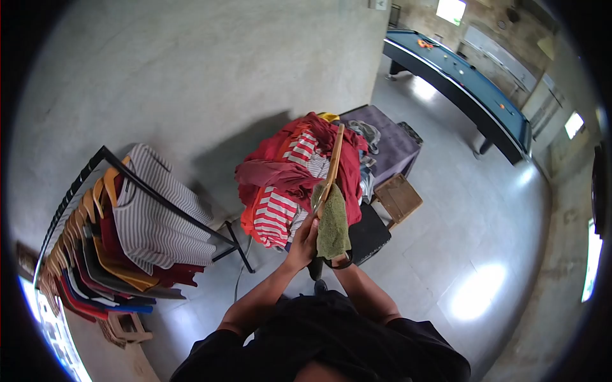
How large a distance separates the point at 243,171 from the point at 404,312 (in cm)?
163.2

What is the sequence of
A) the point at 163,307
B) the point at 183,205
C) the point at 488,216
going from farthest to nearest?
1. the point at 488,216
2. the point at 163,307
3. the point at 183,205

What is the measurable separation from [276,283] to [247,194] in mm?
481

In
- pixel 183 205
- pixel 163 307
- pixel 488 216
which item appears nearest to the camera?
pixel 183 205

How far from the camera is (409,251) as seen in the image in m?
1.449

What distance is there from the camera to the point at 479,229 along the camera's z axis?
1.439 meters

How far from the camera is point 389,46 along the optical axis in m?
1.932

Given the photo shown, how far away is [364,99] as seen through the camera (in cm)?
126.6

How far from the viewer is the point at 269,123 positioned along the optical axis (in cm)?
100.9

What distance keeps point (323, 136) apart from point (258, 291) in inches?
24.72

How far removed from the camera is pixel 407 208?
1098mm

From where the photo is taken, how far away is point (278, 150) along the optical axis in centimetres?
80.4

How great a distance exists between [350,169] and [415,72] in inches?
91.57

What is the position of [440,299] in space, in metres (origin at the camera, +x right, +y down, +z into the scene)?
(1.138, 0.942, 1.203)

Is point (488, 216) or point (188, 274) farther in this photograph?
point (488, 216)

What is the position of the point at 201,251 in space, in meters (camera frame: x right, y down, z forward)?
(-0.556, 0.320, 0.874)

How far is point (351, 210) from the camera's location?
892 millimetres

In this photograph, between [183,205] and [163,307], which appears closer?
[183,205]

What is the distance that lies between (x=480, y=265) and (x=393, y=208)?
52.46 inches

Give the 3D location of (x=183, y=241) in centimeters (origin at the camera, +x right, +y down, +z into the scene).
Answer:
(-56.6, 23.2, 73.2)

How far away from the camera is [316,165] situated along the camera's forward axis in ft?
2.485

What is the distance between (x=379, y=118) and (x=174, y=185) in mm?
1315
